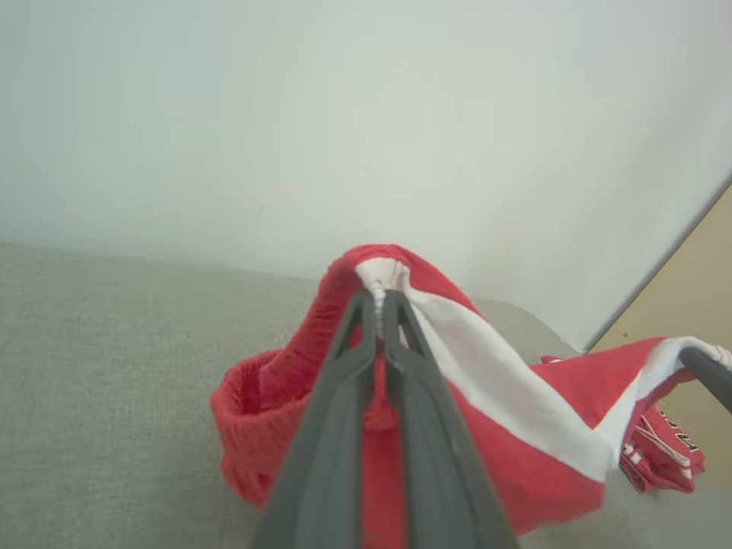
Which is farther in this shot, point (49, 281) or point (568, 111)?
point (568, 111)

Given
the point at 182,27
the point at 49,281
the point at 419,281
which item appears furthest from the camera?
the point at 182,27

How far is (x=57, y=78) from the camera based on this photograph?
37.3 cm

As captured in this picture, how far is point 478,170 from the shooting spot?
0.667 m

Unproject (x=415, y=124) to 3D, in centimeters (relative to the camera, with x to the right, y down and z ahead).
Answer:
(7.7, -23.1, 57.2)

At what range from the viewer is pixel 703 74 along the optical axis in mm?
737

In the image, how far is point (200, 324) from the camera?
28.6 centimetres

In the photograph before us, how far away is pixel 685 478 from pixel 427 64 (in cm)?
58.0

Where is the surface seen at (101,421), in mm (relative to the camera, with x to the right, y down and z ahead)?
(-140, 78, 188)

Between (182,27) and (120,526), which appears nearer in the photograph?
(120,526)

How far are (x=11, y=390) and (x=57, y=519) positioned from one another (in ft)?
0.253

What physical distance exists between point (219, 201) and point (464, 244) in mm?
473

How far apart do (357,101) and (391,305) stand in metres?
0.486

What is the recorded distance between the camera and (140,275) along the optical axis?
0.311 metres

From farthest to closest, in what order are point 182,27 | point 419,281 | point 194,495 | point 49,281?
1. point 182,27
2. point 49,281
3. point 194,495
4. point 419,281

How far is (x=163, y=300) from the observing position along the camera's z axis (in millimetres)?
294

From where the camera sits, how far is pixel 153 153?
0.447 m

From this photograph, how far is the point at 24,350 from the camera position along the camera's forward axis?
203 mm

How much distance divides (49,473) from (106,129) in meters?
0.392

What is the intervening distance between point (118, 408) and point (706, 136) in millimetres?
1211

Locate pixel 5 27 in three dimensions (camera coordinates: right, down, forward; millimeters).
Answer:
(-345, -237, 337)

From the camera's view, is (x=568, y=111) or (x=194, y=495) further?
(x=568, y=111)

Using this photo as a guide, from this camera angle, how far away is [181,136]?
450 millimetres
